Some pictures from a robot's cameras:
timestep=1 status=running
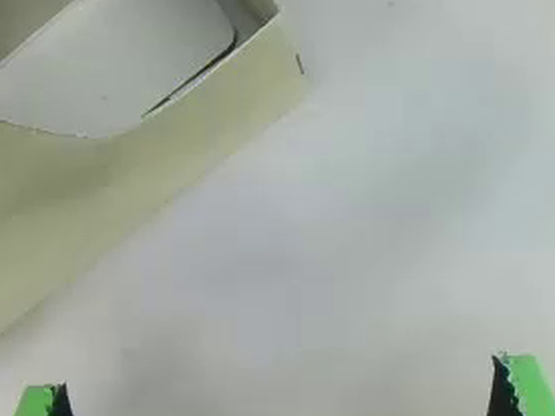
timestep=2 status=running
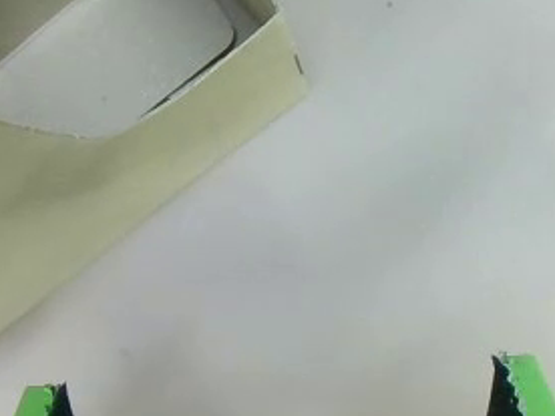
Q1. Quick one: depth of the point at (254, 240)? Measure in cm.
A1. 24.4

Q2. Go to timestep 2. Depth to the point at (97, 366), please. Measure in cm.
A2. 24.8

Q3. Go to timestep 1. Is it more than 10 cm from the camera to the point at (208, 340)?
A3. Yep.

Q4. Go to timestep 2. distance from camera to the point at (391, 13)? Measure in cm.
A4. 24.3

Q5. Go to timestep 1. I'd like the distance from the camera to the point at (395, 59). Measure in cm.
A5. 24.2

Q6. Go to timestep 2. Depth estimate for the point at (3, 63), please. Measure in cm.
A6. 26.0

